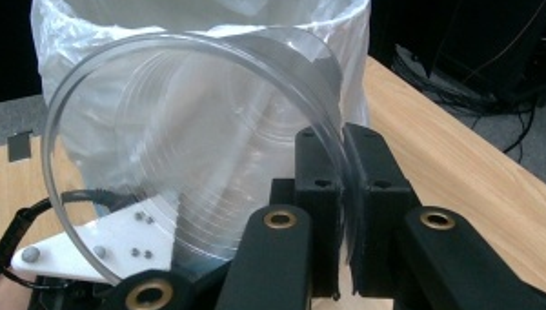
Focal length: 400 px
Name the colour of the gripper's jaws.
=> The gripper's jaws are black.
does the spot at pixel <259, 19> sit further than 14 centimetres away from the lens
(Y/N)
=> Y
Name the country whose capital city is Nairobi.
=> Nairobi is the capital city of Kenya.
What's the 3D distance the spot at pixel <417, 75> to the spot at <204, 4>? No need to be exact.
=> Looks like 154 centimetres.
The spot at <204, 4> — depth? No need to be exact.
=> 33 centimetres, roughly.
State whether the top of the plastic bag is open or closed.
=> Open at the top.
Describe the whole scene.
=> A black robotic gripper holds a clear, round plastic item by its edge in front of a container lined with a translucent white bag. A light wooden surface lies beneath, with a white triangular bracket at the left and dark cables in the background at the right.
